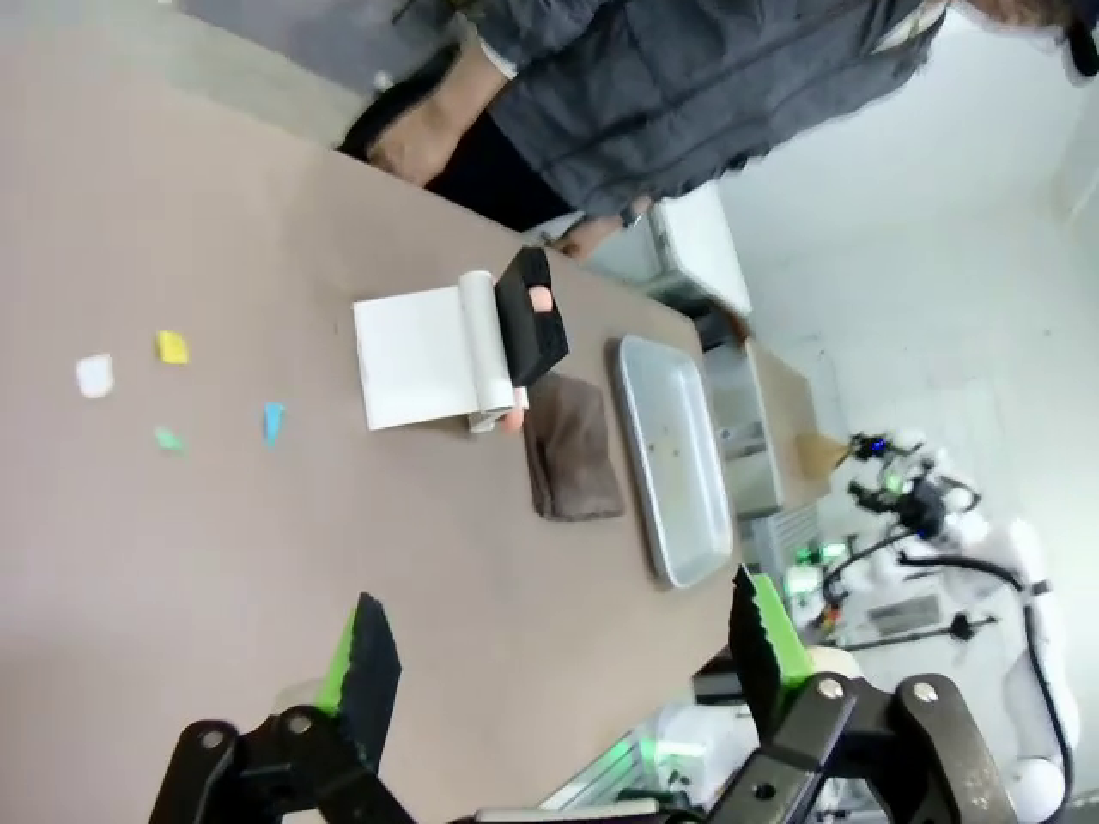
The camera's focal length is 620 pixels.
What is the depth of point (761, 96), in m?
0.64
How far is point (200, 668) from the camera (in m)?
0.30
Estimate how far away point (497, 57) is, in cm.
59.7
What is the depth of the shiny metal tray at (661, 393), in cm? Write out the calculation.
Actual span ≈ 37.1 cm
Opposite edges: (651, 342), (700, 581)
Span in the image = √((700 − 651)² + (581 − 342)²) = 244 px
Distance = focal length × actual span / span in the image = 620 × 37.1 / 244 = 94.3 cm
